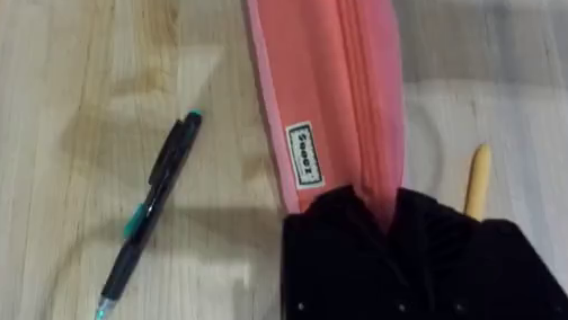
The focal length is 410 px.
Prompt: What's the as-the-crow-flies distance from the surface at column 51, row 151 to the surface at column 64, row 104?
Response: Around 3.4 cm.

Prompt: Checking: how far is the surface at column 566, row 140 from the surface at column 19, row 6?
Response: Around 40.4 cm.

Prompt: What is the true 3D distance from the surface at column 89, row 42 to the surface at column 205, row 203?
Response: Around 14.3 cm.

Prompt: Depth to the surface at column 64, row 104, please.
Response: Around 27.8 cm.

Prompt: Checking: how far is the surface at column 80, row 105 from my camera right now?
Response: Around 27.8 cm.

